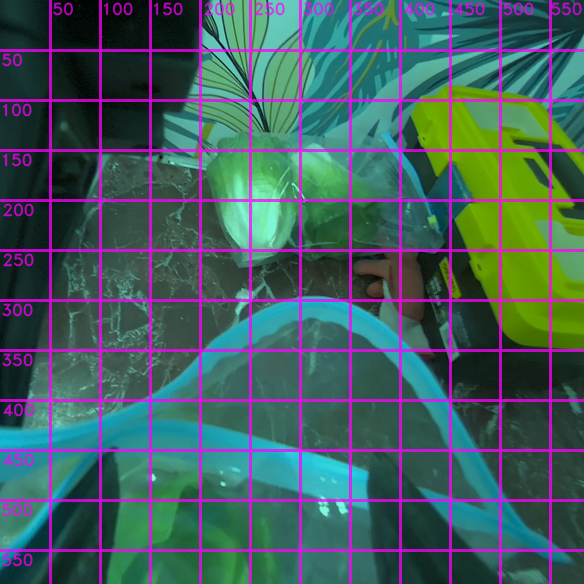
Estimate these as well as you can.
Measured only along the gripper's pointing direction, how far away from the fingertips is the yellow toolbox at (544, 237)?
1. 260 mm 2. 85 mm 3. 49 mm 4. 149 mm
1
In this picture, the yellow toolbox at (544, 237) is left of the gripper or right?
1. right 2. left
1
